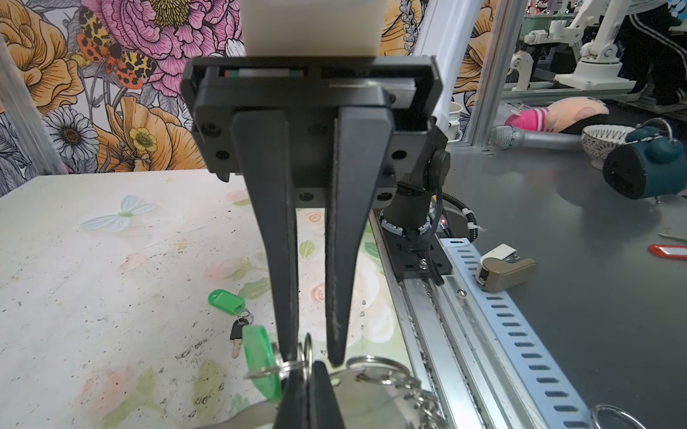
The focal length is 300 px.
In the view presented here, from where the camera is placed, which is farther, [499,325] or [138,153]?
[138,153]

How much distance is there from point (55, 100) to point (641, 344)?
1.039 m

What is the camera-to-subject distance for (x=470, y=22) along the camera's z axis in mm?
361

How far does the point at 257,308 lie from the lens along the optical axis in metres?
0.332

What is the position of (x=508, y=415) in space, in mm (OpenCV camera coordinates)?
(131, 153, 259)

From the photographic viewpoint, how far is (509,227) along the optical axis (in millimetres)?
469

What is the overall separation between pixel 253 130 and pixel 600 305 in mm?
416

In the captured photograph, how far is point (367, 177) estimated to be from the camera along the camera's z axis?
0.103 metres

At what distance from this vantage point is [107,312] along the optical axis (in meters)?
0.318

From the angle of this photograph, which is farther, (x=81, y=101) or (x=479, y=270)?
(x=81, y=101)

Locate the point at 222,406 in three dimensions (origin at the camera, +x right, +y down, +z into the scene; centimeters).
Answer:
(-10.5, 15.5, 24.6)

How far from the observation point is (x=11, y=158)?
0.581 metres

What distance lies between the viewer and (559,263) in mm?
408

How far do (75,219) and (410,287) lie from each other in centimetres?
55.8

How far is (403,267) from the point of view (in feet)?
1.259

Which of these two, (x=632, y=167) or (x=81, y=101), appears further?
(x=81, y=101)

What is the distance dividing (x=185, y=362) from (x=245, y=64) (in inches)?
10.93
